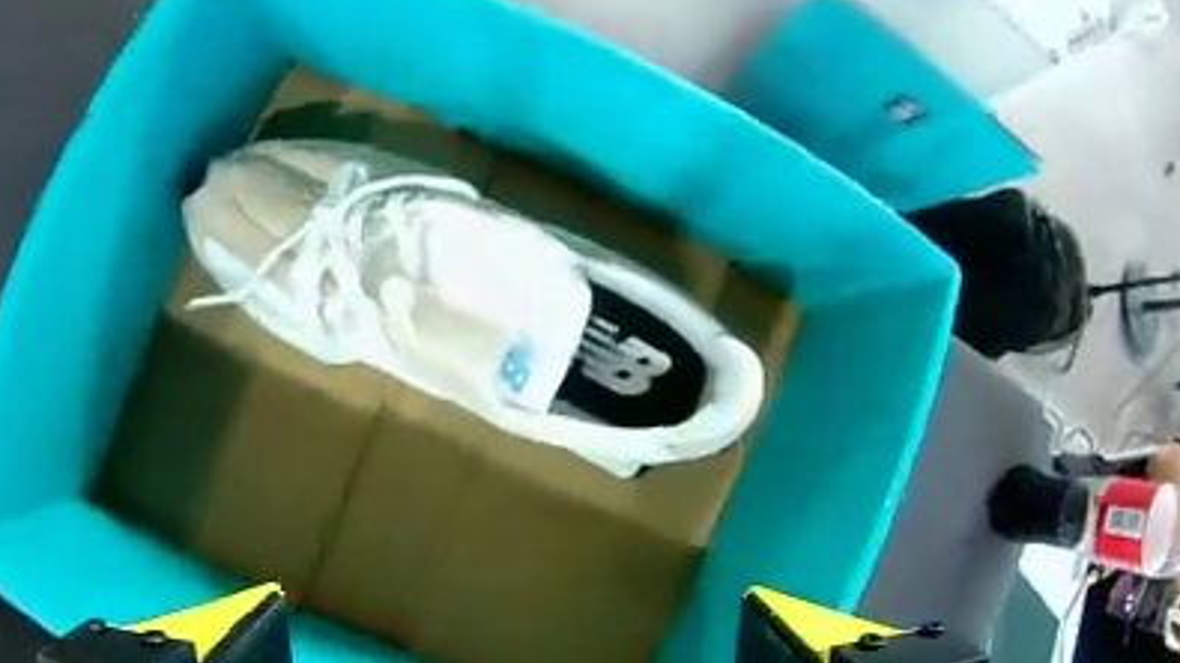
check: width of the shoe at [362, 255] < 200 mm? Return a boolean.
True
